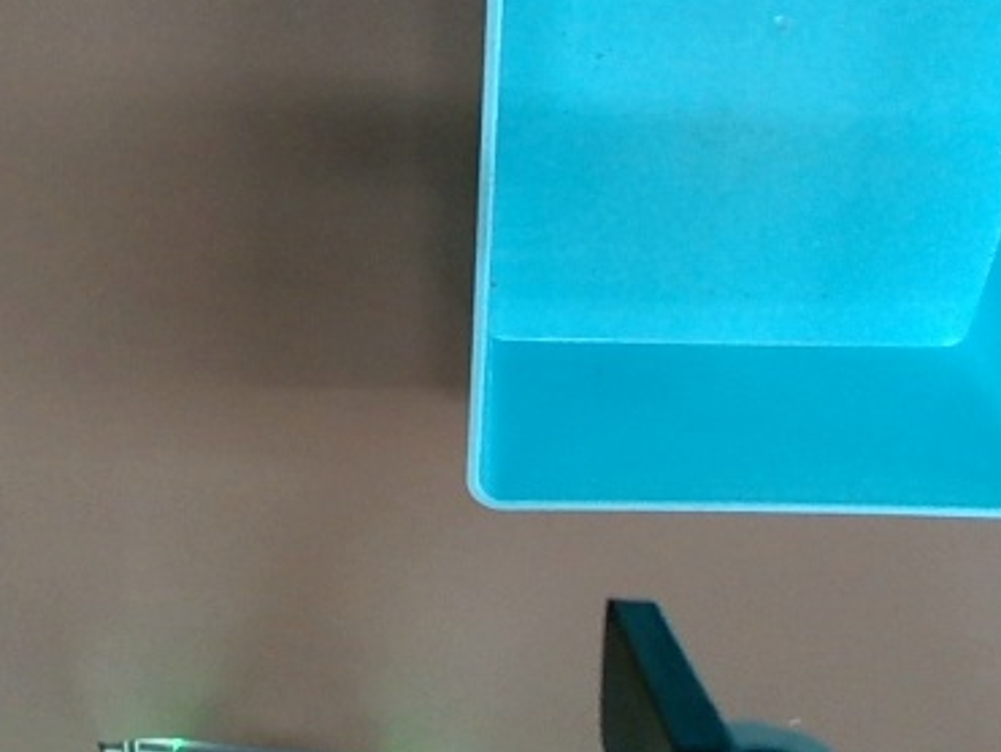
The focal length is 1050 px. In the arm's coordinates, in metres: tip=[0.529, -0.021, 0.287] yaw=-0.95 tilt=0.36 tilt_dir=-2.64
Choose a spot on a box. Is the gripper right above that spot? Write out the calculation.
Box: pixel (748, 434)
Spot straight below the gripper: (370, 62)
Gap right in the image ≈ 0.154 m
Gap up in the image ≈ -0.136 m
Image right, in the arm's axes = (cos(yaw), sin(yaw)) = (cos(-0.95), sin(-0.95)) = (0.582, -0.813)
Image up, in the arm's axes = (-sin(yaw), cos(yaw)) = (0.813, 0.582)
Move = gap right × image right + gap up × image up = 0.154 × (0.582, -0.813) + (-0.136) × (0.813, 0.582) = (-0.021, -0.204) m
New position = tip + move = (0.529, -0.021) + (-0.021, -0.204) = (0.508, -0.225) m
Distance to move = √((-0.021)² + (-0.204)²) = 0.205 m
Lined up (within 0.02 m)? 0.205 ≥ 0.02, so no
